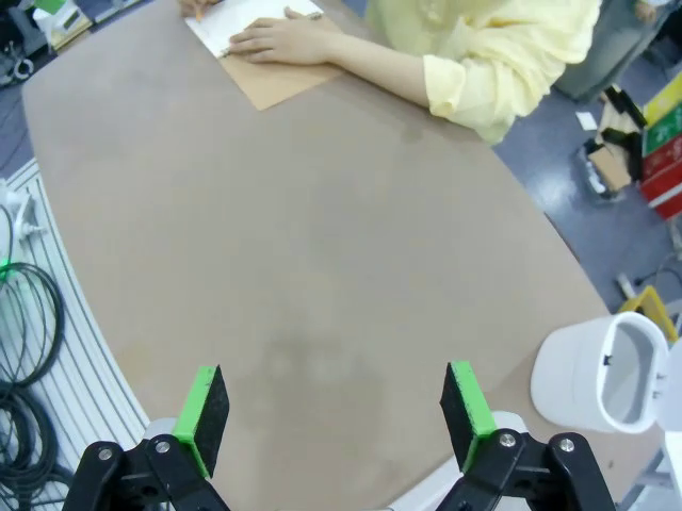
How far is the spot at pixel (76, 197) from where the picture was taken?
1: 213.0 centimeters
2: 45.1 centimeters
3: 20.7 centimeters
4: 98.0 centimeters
2
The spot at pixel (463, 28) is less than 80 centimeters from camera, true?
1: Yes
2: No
1
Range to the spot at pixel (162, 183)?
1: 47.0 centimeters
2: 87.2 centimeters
1
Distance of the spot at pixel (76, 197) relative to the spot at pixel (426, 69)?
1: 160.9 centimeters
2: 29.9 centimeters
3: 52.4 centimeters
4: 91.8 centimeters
3
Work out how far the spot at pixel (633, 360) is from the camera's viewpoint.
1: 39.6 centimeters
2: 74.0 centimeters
1
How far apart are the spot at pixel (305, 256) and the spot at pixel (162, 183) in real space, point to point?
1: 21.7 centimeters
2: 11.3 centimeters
1
